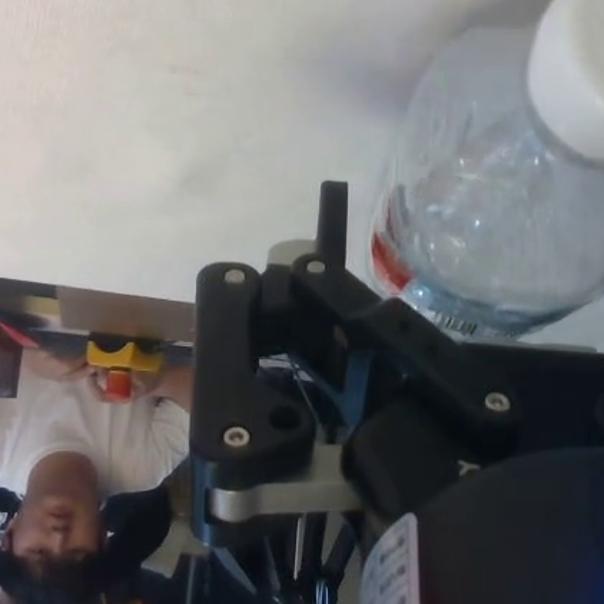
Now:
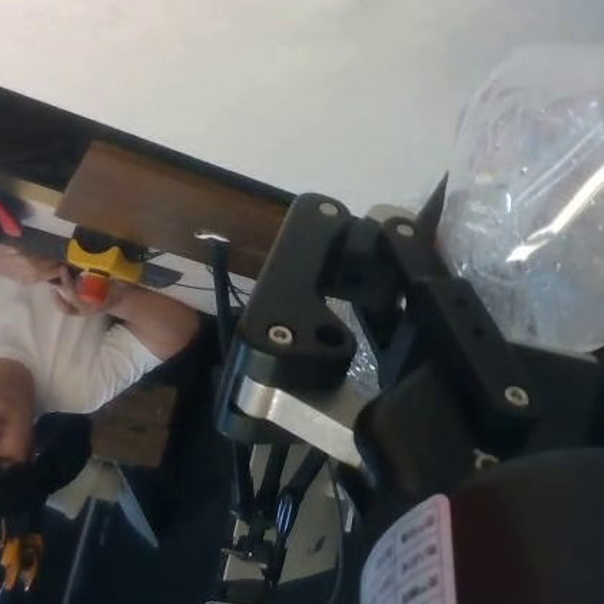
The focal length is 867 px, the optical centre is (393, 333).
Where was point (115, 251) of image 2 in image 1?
[130, 346]
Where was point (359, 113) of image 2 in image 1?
[255, 253]
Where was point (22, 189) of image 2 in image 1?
[28, 305]
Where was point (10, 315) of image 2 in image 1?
[59, 410]
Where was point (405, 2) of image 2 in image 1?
[229, 177]
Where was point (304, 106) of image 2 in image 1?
[199, 254]
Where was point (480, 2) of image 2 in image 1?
[299, 170]
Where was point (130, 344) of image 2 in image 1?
[180, 416]
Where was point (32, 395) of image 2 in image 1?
[94, 483]
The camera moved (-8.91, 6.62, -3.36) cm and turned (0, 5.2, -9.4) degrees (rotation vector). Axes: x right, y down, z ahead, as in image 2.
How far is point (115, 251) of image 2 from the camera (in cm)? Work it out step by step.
Same point in image 1: (130, 346)
Lens distortion: small
Without the rotation = (130, 346) rotated by (0, -5.2, 9.4) degrees = (43, 295)
Shift in x = 43 − 115 = -72 px
Pixels from centre = 43 − 393 = -350 px
Depth = (focal length × move right − pixels from centre × move ahead) ÷ shift = (867 × (-8.91) − (-350) × (-3.36)) ÷ (-72) = (-7724.97 − 1176) ÷ (-72) = -8900.97 ÷ (-72) = 123.6 cm
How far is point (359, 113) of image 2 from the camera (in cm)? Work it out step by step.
Same point in image 1: (255, 253)
Lens distortion: small
Without the rotation = (255, 253) rotated by (0, -5.2, 9.4) degrees = (189, 223)
Shift in x = 189 − 359 = -170 px
Pixels from centre = 189 − 393 = -204 px
Depth = (focal length × move right − pixels from centre × move ahead) ÷ shift = (867 × (-8.91) − (-204) × (-3.36)) ÷ (-170) = (-7724.97 − 685.44) ÷ (-170) = -8410.41 ÷ (-170) = 49.5 cm
